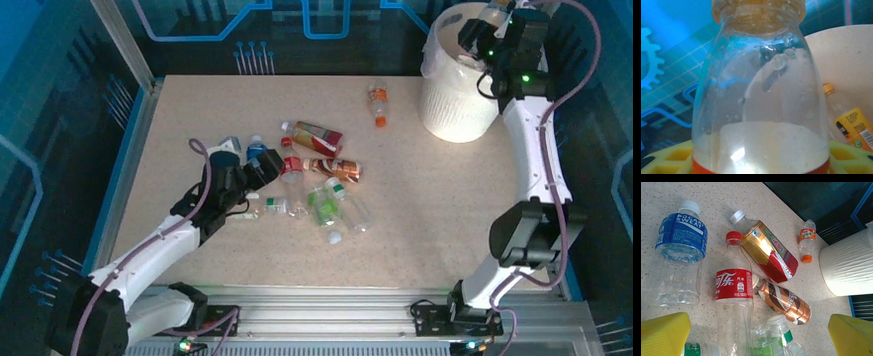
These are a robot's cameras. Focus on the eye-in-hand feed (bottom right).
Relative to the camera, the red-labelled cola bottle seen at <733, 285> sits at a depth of 21 cm.
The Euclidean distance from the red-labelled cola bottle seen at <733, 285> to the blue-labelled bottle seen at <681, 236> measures 10 cm.
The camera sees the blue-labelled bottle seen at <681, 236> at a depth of 17 cm.
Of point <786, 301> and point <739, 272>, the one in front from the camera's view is point <739, 272>.
